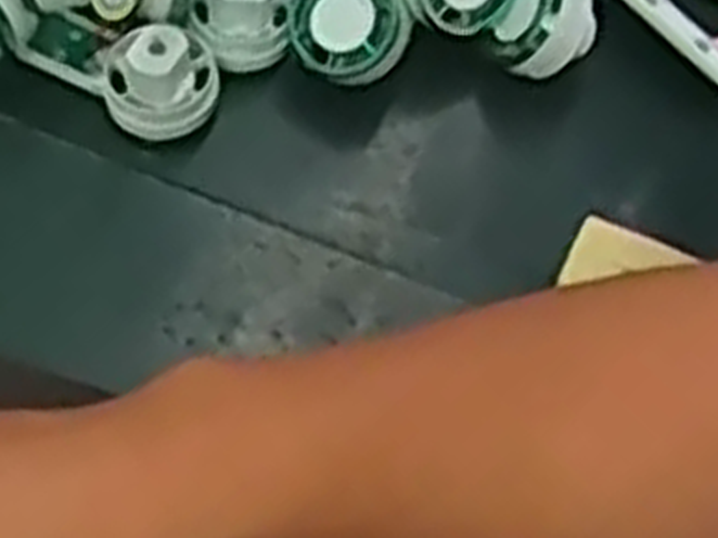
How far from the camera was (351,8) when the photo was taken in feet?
1.71

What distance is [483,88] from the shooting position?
1.799ft

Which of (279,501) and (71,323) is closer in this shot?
(279,501)

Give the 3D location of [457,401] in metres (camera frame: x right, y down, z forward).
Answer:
(0.027, 0.036, 0.410)

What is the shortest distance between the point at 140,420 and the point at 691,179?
0.769 ft

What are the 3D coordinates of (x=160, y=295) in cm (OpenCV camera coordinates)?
(-6.6, 0.9, 49.1)

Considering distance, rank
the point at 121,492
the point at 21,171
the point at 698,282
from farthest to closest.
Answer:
the point at 21,171, the point at 698,282, the point at 121,492

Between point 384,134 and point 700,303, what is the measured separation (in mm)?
144

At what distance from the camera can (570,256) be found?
52.7 centimetres

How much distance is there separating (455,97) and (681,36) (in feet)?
0.27

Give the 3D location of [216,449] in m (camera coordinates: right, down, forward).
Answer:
(-0.038, 0.048, 0.391)

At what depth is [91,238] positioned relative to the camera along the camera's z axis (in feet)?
1.64

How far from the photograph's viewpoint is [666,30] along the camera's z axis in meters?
0.55

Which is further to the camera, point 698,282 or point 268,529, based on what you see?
point 698,282

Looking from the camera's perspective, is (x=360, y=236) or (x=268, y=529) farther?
(x=360, y=236)

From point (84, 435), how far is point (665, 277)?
0.18 meters

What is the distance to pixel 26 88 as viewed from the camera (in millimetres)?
523

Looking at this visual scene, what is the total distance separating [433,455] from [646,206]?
0.16 meters

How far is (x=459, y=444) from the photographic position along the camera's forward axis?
1.326 feet

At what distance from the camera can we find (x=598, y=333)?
0.43 m

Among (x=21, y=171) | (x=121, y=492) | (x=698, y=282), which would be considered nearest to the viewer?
(x=121, y=492)

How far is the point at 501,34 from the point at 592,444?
0.19 meters

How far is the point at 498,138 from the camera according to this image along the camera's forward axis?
0.54 m
